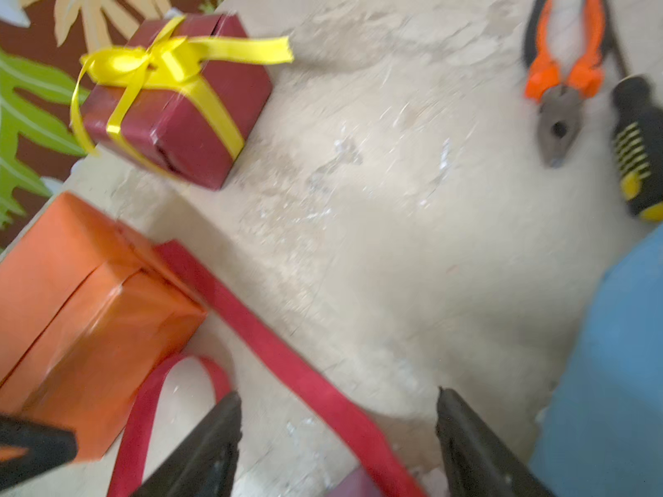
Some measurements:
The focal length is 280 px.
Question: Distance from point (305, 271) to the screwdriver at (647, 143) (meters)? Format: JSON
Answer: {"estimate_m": 0.223}

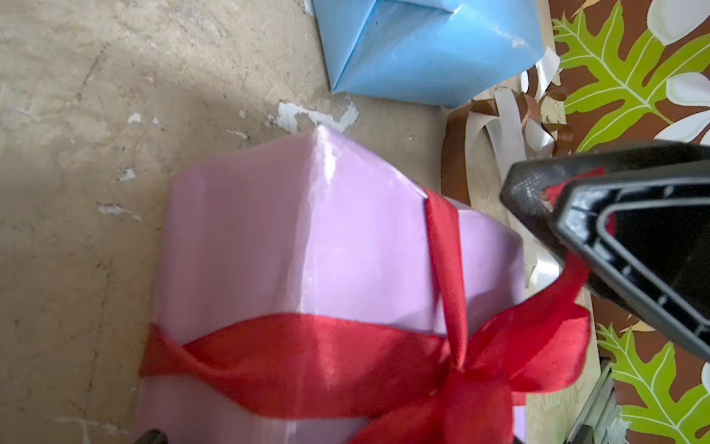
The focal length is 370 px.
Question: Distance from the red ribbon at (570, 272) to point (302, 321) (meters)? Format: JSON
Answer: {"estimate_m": 0.098}

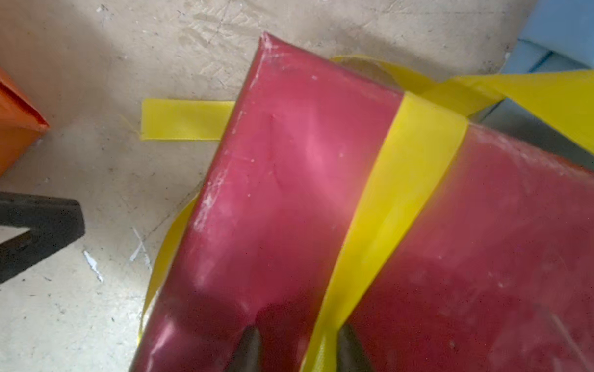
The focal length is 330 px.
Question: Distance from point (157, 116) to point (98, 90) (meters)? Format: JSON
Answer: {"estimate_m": 0.033}

